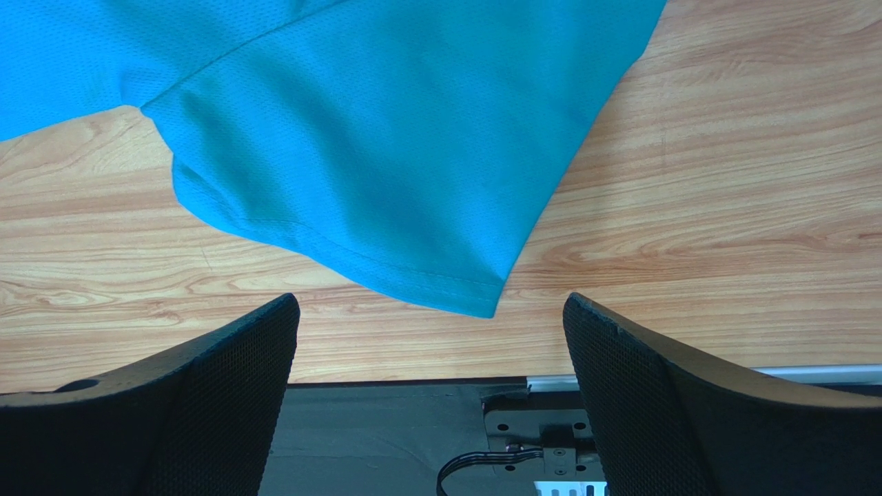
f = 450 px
State the lateral offset of the teal-blue t-shirt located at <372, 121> with respect to the gripper tips.
1) 2cm left
2) 2cm right

1) 2cm left

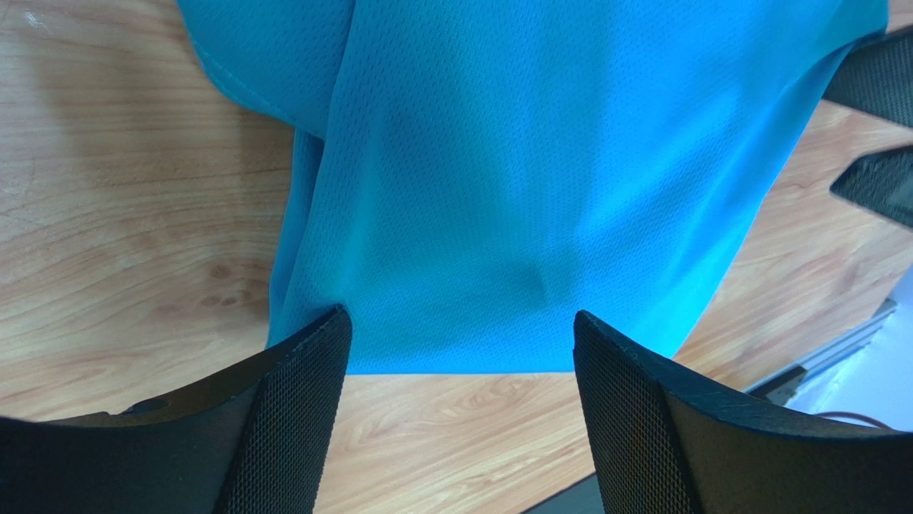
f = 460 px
State the lateral offset of the teal-blue t-shirt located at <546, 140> with respect to the gripper tips.
1) 3cm left
2) 3cm right

2) 3cm right

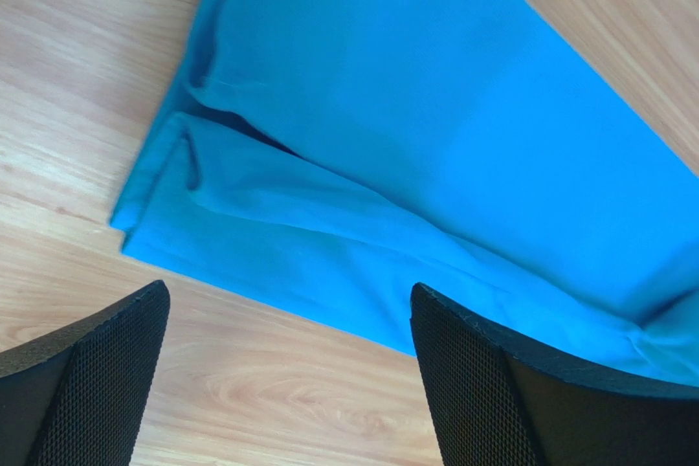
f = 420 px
State the lateral offset of the fabric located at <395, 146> with respect to the gripper tips.
1) 6cm left
2) 6cm right

2) 6cm right

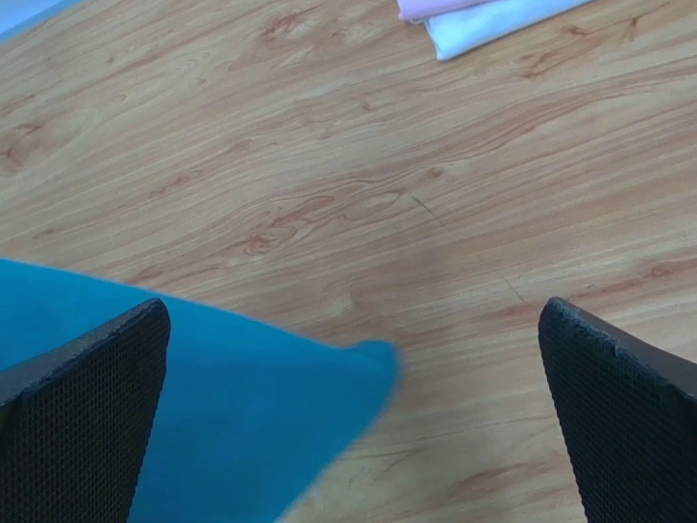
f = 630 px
State the lateral offset of the cloth located at <468, 26> with respect to the gripper tips.
1) 8cm right
2) 8cm left

1) 8cm right

